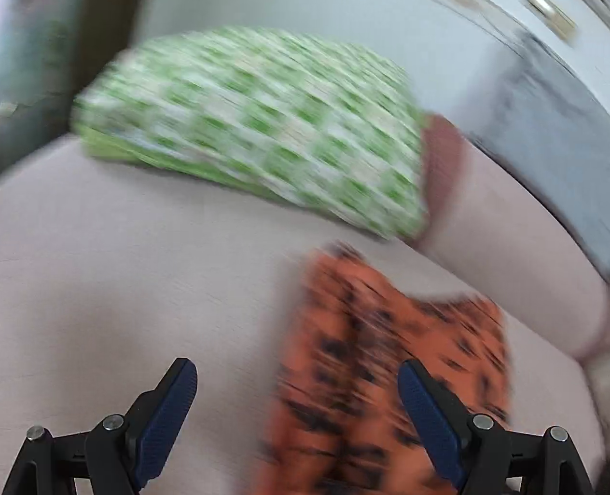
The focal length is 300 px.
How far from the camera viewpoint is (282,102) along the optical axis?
0.336 meters

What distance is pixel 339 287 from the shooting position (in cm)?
25.9

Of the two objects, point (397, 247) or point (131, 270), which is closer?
point (131, 270)

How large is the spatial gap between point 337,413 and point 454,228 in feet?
1.452

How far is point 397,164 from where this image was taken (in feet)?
1.232

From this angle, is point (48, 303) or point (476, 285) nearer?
point (48, 303)

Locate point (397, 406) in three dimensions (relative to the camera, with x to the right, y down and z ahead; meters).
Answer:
(0.070, 0.115, 0.187)

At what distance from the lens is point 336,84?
1.193ft

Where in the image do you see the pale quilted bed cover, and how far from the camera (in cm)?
(104, 279), 22.7 cm

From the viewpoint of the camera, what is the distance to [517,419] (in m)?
0.299

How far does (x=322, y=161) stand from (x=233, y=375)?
266mm

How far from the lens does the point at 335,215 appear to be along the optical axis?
40.9 cm

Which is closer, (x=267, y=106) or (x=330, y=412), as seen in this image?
(x=330, y=412)

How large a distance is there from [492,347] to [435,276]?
0.715 feet

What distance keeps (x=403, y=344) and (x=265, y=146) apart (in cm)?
26.5

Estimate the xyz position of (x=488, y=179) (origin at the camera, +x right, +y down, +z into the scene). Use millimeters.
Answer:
(366, -146, 499)

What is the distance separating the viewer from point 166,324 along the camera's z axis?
225 millimetres

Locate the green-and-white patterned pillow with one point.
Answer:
(258, 129)

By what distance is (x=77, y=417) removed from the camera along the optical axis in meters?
0.135
